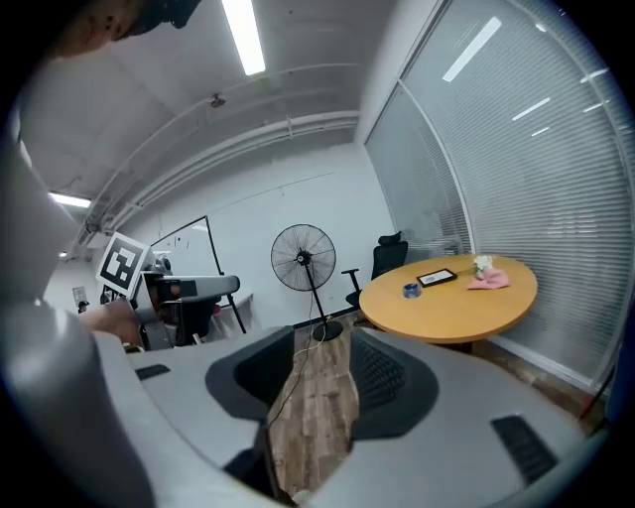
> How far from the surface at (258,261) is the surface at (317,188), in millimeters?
Somewhere around 1365 mm.
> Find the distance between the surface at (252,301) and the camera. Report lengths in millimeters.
Around 2091 mm.
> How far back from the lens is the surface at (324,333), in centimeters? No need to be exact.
I'd estimate 174 cm.
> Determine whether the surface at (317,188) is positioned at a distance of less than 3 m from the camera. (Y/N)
Y.
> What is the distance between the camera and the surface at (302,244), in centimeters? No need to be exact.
It's 169 cm away.
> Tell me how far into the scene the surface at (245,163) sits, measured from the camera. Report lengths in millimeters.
Roughly 2023 mm from the viewpoint.
